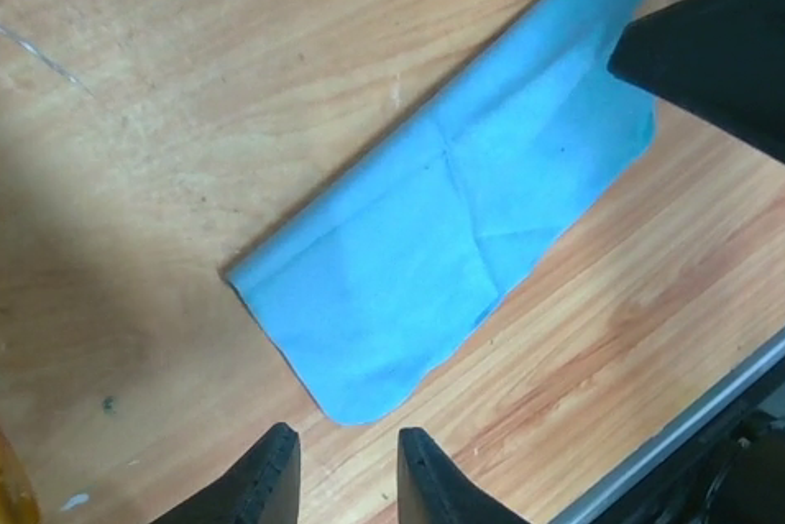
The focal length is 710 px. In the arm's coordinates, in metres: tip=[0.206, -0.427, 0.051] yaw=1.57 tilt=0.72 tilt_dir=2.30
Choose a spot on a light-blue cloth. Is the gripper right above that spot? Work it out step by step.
Light-blue cloth: at (373, 284)
Spot straight below the gripper: (261, 368)
Error right in the picture ≈ 0.032 m
Error up in the picture ≈ 0.017 m
Picture right, in the arm's axes = (cos(yaw), sin(yaw)) = (cos(1.57), sin(1.57)) = (0.001, 1.000)
Picture up, in the arm's axes = (-sin(yaw), cos(yaw)) = (-1.000, 0.001)
Move = error right * picture right + error up * picture up = 0.032 * (0.001, 1.000) + 0.017 * (-1.000, 0.001) = (-0.017, 0.032) m
Goal = tip + move = (0.206, -0.427) + (-0.017, 0.032) = (0.189, -0.395) m
Distance to move = sqrt((-0.017)^2 + 0.032^2) = 0.036 m
Lined up (within 0.02 m)? 0.036 >= 0.02, so no
